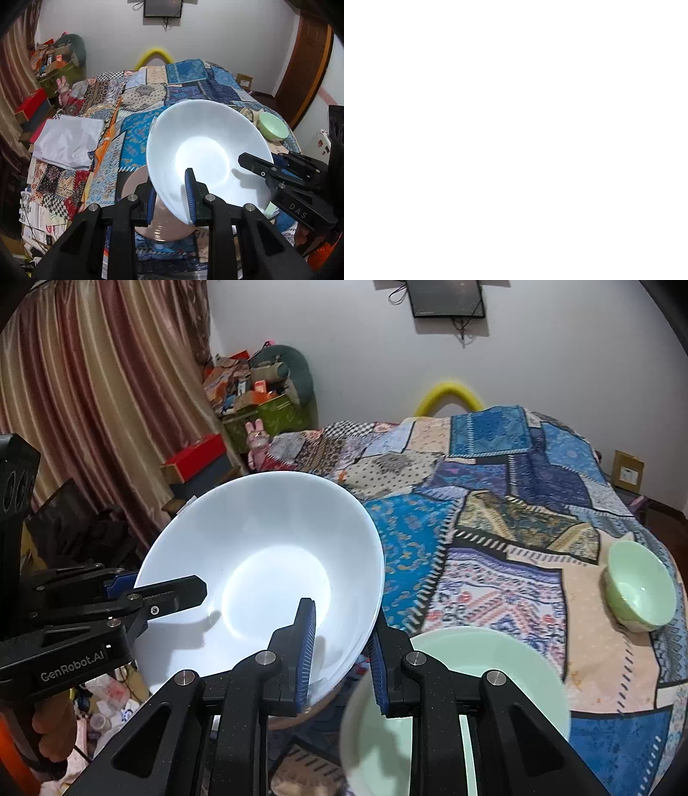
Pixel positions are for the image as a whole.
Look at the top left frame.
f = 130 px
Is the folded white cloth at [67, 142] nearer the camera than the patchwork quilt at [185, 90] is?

yes

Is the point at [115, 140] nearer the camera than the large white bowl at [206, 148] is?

no

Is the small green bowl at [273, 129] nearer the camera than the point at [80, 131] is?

yes

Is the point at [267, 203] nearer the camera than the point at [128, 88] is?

yes

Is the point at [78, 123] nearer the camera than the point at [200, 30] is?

yes

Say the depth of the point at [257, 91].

73.8 inches

